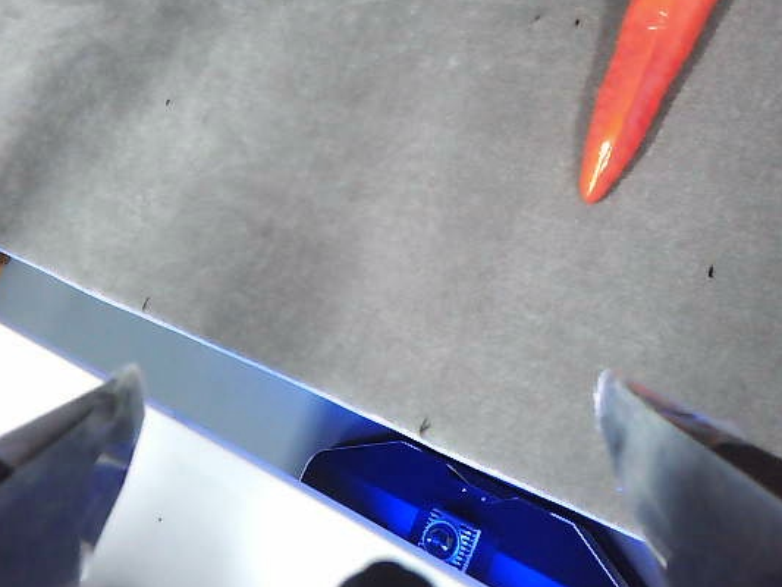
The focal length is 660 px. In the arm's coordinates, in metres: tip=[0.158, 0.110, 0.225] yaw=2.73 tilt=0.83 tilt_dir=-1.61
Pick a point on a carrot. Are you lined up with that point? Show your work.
Carrot: pixel (655, 59)
Spot straight below the gripper: (538, 473)
Gap right in the image ≈ 0.079 m
Gap up in the image ≈ 0.193 m
Image right, in the arm's axes = (cos(yaw), sin(yaw)) = (cos(2.73), sin(2.73)) = (-0.916, 0.400)
Image up, in the arm's axes = (-sin(yaw), cos(yaw)) = (-0.400, -0.916)
Move = gap right × image right + gap up × image up = 0.079 × (-0.916, 0.400) + 0.193 × (-0.400, -0.916) = (-0.150, -0.145) m
New position = tip + move = (0.158, 0.110) + (-0.150, -0.145) = (0.008, -0.035) m
Length of the move = √((-0.150)² + (-0.145)²) = 0.209 m
Lined up (within 0.02 m)? 0.209 ≥ 0.02, so no
